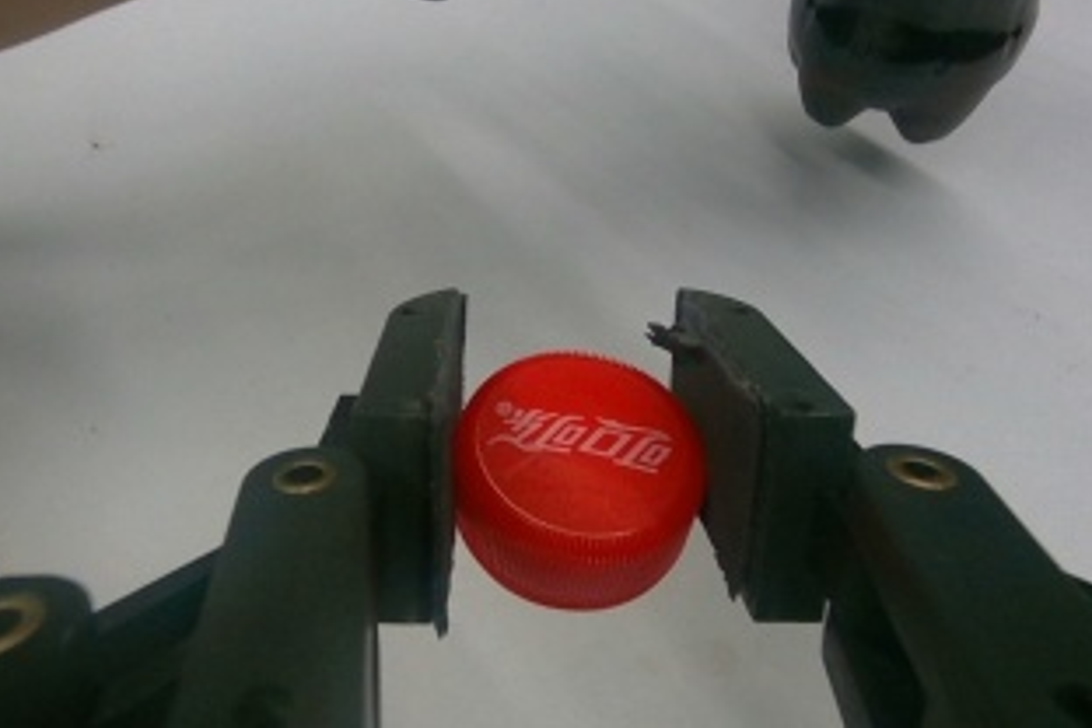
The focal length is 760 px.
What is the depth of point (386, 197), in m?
0.27
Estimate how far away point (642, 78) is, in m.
0.29
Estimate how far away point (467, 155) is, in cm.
27.8
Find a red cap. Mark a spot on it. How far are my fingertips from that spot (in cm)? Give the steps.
Where the fingertips would meet: at (563, 351), depth ≈ 11.2 cm
Red cap: at (579, 463), depth ≈ 7.8 cm
Forward = object depth − fingertip depth = 7.8 − 11.2 = -3.4 cm
Right of the fingertips ≈ -0.1 cm
Down from the fingertips ≈ 0.9 cm
Straight-line distance = √(forward² + right² + down²) = √((-3.4)² + (-0.1)² + 0.9²) = 3.5 cm
